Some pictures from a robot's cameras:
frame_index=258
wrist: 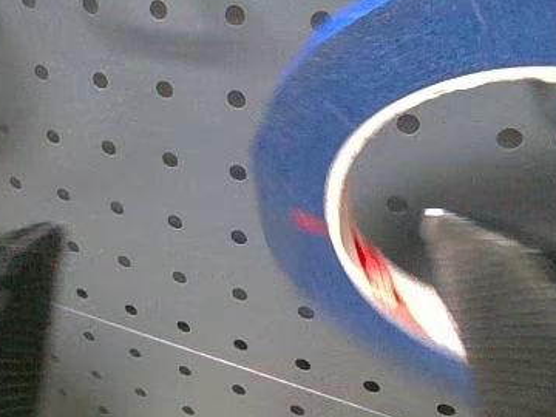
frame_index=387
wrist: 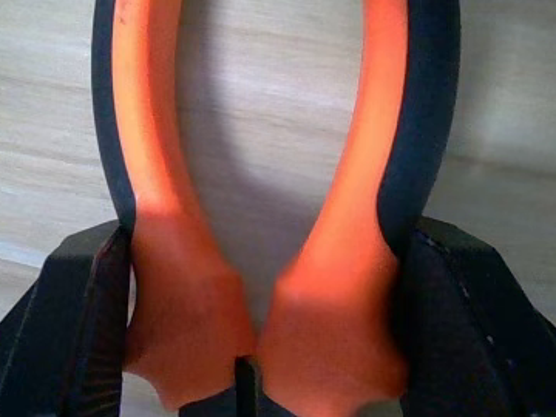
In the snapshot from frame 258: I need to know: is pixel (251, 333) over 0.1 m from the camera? Yes.
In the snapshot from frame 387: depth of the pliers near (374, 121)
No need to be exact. 0.09 m.
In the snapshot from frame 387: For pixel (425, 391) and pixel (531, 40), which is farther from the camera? Pixel (531, 40).
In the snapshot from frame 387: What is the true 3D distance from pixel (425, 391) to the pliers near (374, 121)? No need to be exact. 0.04 m.
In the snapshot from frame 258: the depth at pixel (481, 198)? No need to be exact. 0.17 m.
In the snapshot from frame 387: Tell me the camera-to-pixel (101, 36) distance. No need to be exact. 0.10 m.
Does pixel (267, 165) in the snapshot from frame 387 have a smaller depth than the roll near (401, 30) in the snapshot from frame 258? Yes.
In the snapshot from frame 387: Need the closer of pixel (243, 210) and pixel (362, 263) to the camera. Pixel (362, 263).
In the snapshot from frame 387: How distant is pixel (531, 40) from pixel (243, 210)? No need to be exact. 0.06 m.
